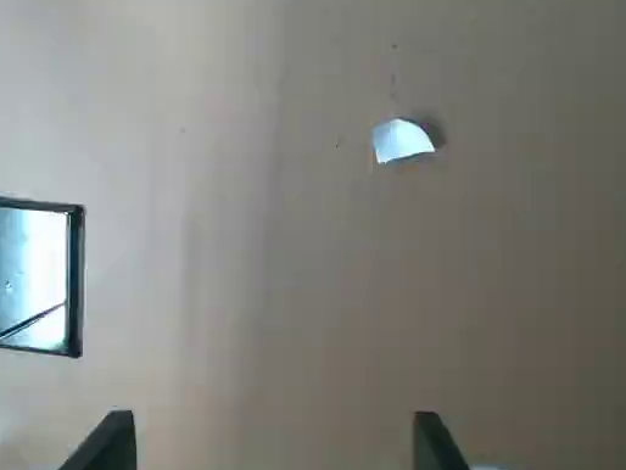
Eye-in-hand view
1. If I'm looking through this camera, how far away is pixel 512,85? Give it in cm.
57.1 centimeters
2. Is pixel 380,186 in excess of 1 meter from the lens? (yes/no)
No
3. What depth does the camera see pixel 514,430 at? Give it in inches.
25.0 inches
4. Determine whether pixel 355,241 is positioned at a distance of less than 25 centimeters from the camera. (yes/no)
No
